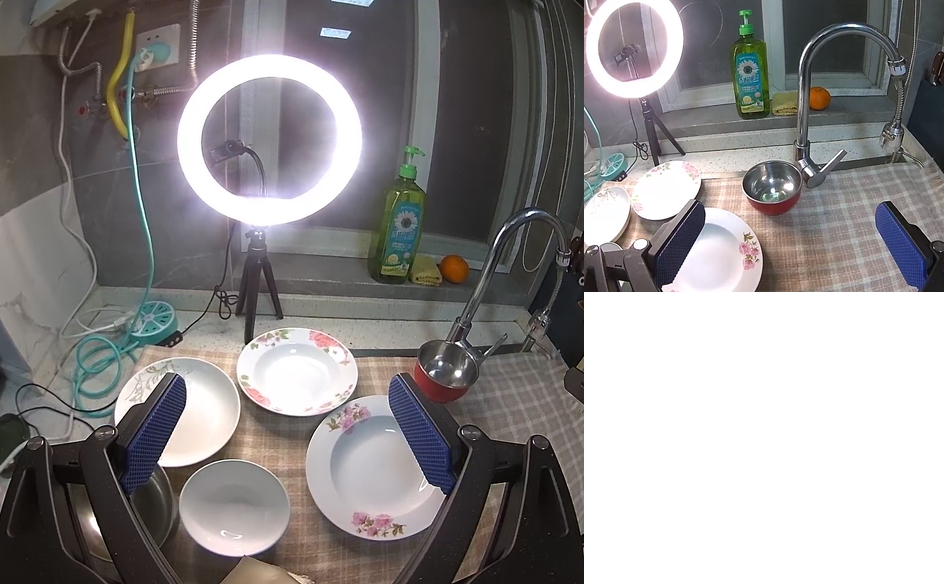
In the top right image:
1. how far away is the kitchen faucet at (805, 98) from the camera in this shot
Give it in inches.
I'd say 13.7 inches.
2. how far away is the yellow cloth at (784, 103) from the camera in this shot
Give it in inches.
I'd say 21.3 inches.
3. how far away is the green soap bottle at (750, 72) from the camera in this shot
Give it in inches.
I'd say 18.4 inches.
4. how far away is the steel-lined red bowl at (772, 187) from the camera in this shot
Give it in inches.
I'd say 15.8 inches.
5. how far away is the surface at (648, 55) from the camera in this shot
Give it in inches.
I'd say 20.3 inches.
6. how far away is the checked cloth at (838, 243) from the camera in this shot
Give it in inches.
I'd say 12.0 inches.
